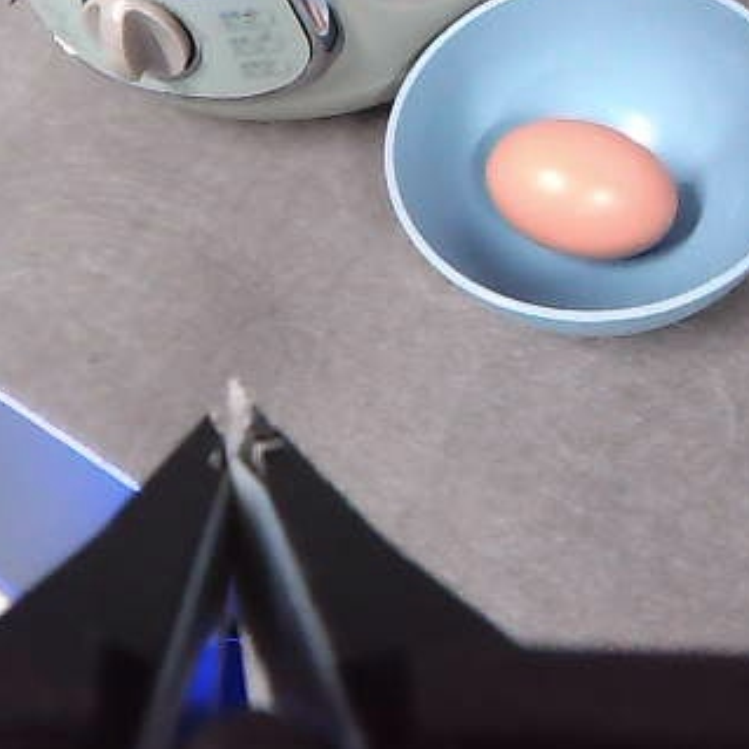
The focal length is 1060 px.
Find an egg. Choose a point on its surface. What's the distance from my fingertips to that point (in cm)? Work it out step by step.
Where the fingertips would meet: pixel (236, 437), depth: about 13.4 cm
Egg: pixel (576, 184), depth: about 32.8 cm
Forward = object depth - fingertip depth = 32.8 - 13.4 = 19.4 cm
Right of the fingertips: about 10.5 cm
Down from the fingertips: about -4.1 cm
Distance = sqrt(forward^2 + right^2 + down^2) = sqrt(19.4^2 + 10.5^2 + (-4.1)^2) = 22.4 cm
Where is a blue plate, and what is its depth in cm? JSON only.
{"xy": [649, 55], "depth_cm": 34.6}
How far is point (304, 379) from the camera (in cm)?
36.2
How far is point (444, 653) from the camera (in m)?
0.059
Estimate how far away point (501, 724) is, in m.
0.054
